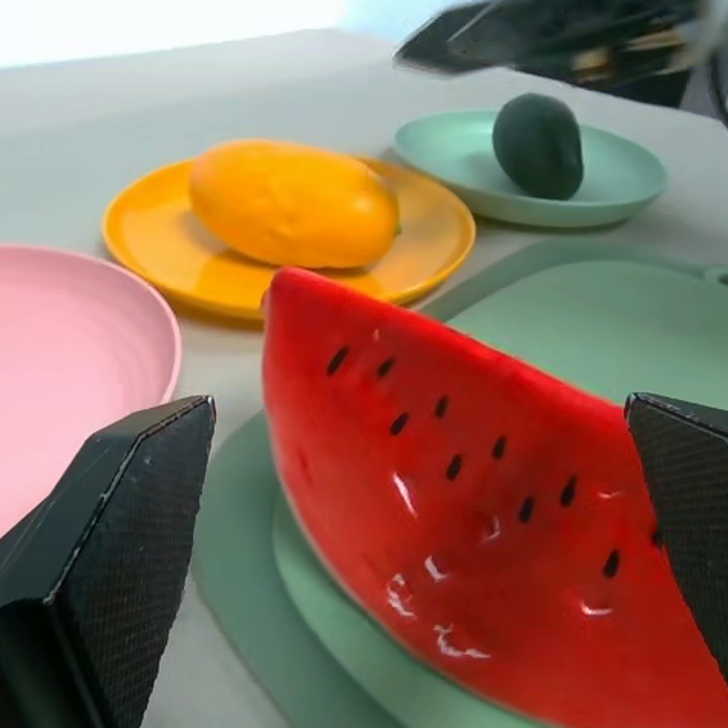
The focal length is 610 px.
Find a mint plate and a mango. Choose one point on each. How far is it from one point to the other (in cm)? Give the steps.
Mint plate: at (615, 186), depth ≈ 42.0 cm
Mango: at (290, 204), depth ≈ 28.7 cm
Gap across the image ≈ 21.5 cm
Depth gap = 42.0 − 28.7 = 13.3 cm
Total distance = √(gap across the image² + depth gap²) = √(21.5² + 13.3²) = 25.3 cm
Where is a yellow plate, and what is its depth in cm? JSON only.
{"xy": [152, 245], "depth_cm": 31.0}
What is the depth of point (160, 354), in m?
0.239
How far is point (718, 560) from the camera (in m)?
0.077
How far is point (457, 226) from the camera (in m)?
0.332
